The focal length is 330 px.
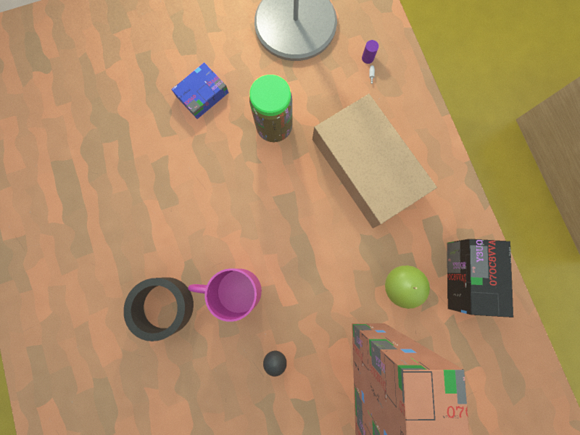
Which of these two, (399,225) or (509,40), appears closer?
(399,225)

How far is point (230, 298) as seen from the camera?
23.11 inches

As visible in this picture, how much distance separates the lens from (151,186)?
2.045 feet

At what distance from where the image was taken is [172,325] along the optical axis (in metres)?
0.538

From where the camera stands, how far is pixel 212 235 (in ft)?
1.996

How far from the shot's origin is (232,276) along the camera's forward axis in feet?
1.945

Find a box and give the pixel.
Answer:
(200, 90)

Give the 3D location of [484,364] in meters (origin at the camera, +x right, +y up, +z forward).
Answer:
(0.334, -0.252, 0.571)

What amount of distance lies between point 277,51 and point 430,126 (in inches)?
12.95

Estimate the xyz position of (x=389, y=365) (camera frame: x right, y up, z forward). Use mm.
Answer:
(107, -158, 356)

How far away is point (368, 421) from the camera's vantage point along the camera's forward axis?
1.498ft

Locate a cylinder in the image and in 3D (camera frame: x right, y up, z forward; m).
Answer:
(370, 51), at (0.150, 0.311, 0.624)

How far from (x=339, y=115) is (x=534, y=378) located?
0.560 meters

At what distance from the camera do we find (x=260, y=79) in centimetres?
52.3

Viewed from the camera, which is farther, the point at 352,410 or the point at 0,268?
the point at 0,268

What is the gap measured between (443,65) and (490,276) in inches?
54.26

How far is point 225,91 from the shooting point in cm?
63.8

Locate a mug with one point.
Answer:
(230, 293)

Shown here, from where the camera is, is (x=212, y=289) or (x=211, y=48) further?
(x=211, y=48)

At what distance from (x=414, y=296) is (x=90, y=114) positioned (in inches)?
26.74
